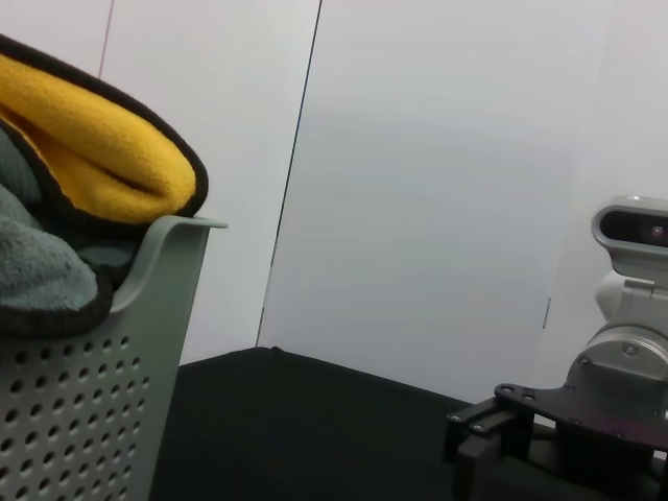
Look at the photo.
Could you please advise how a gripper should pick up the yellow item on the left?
Please pinch a soft fold of the fabric gently and lift it slowly upwards.
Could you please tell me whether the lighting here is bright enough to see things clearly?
Yes, bright enough
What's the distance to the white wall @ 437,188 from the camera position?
roughly 0.858 meters
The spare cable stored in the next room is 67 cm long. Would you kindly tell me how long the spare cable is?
The spare cable is 67 cm long.
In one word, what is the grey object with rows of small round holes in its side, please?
Basket
